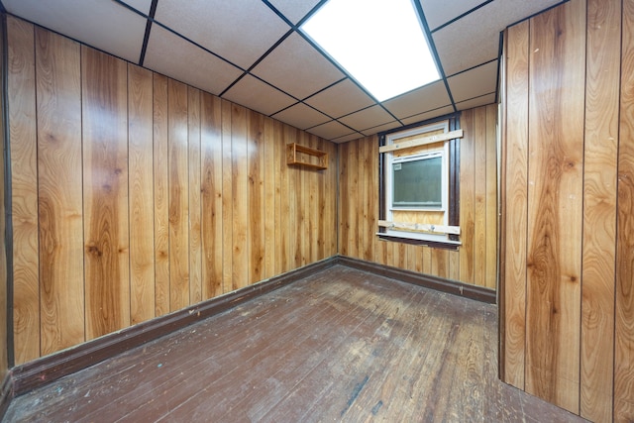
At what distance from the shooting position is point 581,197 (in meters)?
1.10

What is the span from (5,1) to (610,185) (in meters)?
3.30

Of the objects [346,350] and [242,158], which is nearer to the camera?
[346,350]

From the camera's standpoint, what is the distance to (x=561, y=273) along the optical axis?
115cm

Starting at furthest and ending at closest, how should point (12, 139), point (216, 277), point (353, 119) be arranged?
point (353, 119) → point (216, 277) → point (12, 139)

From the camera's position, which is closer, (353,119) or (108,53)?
(108,53)

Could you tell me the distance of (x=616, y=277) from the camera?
1.02 metres

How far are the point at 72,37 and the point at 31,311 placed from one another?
5.80ft

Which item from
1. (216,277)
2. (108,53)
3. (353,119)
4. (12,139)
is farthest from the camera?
(353,119)

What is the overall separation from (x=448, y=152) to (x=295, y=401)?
2.93 m

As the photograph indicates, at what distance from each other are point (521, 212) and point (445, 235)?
1523 millimetres

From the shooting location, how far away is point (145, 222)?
1.71 metres

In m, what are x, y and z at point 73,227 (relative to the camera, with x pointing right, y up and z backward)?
(-1.66, -0.11, -1.41)

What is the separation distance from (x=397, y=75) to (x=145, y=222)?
8.10 feet

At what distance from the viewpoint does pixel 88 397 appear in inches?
47.0

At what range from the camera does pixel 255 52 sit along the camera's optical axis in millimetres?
1478

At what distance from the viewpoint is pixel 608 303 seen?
3.41 ft

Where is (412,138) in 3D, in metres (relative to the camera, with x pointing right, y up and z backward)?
(1.36, 1.04, -2.93)

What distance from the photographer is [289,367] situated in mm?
1432

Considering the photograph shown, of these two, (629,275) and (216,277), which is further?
(216,277)

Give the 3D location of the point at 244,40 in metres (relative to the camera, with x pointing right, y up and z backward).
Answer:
(-0.48, 1.14, -1.37)

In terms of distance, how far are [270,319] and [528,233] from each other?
2.10 metres

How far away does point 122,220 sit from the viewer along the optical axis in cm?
160
